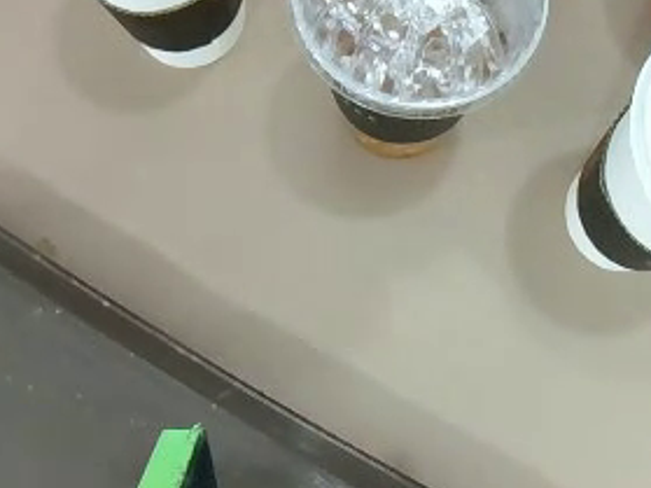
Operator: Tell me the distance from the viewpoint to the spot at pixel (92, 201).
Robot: About 43.1 cm from the camera.
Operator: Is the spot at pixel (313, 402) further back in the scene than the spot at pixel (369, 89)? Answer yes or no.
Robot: yes
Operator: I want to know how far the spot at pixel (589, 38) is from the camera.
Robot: Somewhere near 43.6 cm.
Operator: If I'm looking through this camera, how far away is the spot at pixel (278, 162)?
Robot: Its depth is about 43.2 cm.
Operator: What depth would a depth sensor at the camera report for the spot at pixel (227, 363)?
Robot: Estimated at 42.0 cm.
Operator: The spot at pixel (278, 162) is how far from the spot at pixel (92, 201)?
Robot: My estimate is 10.0 cm.
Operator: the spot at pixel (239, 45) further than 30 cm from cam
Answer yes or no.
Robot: yes
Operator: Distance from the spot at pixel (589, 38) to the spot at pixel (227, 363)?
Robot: I'd say 25.8 cm.
